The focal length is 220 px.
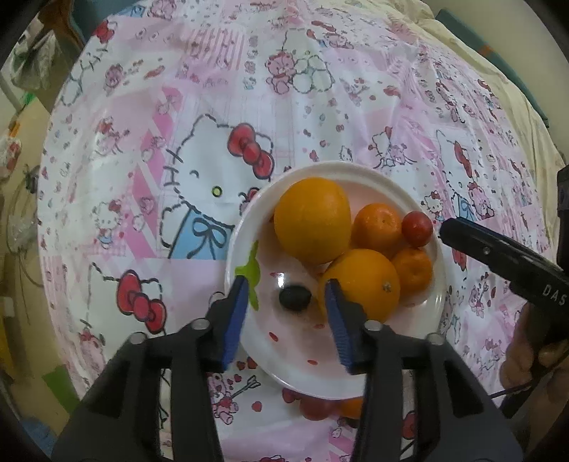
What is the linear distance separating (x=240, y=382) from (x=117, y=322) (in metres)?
0.104

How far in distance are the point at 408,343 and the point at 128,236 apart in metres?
0.181

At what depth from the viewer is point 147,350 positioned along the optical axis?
6.0 centimetres

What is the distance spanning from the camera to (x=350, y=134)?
20.6 cm

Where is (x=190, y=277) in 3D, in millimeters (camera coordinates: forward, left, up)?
(143, 68, -35)

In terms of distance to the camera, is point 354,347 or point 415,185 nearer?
point 354,347

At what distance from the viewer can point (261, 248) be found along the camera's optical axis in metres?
0.164

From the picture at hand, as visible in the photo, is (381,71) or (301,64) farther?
(381,71)

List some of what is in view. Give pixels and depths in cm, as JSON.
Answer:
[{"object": "small dark fruit", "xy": [294, 297], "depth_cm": 15.6}, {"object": "white plate", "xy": [249, 334], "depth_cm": 13.4}, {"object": "red tomato", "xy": [417, 228], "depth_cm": 16.1}]

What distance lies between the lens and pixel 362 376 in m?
0.139

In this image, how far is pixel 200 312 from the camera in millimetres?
140

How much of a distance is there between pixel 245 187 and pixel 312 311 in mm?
115

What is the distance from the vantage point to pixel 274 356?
135 mm

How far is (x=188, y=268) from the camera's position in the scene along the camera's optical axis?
5.67 inches

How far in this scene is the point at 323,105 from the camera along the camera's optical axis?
0.675 feet

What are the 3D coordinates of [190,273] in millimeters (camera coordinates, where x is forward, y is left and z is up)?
(144, 68, -32)

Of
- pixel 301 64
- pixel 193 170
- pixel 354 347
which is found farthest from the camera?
pixel 301 64

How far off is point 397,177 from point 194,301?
0.230 m
